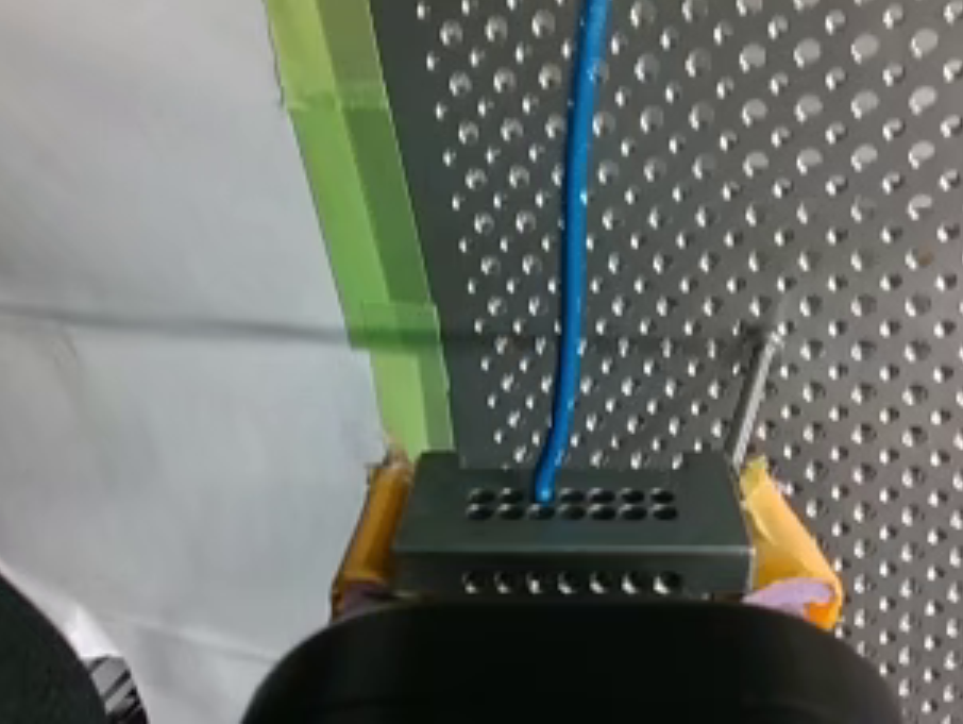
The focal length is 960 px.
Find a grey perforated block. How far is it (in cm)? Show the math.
Location: (575, 524)
Endpoints: (400, 524), (744, 524)
Apparent span = 744 − 400 = 344 px
True span ≈ 4.1 cm
Depth = focal length × true span ÷ apparent span = 960 × 4.1 ÷ 344 = 11.4 cm
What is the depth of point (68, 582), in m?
0.677
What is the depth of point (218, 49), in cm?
43.1
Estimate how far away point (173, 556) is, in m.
0.623
